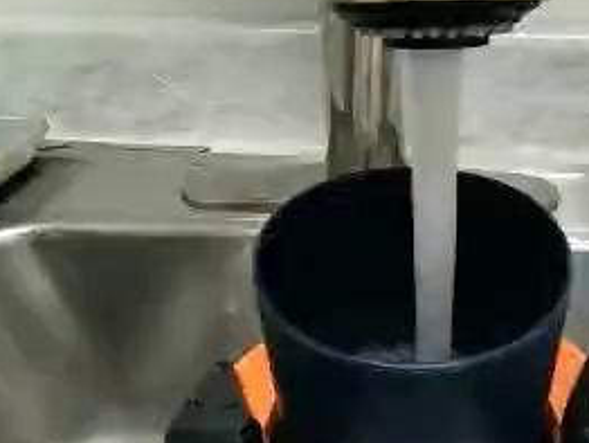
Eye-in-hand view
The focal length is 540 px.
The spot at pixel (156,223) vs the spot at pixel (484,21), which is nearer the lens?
The spot at pixel (484,21) sits closer.
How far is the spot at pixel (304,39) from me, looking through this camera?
The spot at pixel (304,39) sits about 41.4 cm away.
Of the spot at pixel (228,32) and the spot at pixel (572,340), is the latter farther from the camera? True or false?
false
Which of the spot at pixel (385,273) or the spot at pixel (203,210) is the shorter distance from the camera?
That would be the spot at pixel (385,273).
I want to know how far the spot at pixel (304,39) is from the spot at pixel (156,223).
Just about 17.2 cm.
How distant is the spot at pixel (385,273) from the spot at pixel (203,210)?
They're about 25.1 cm apart.
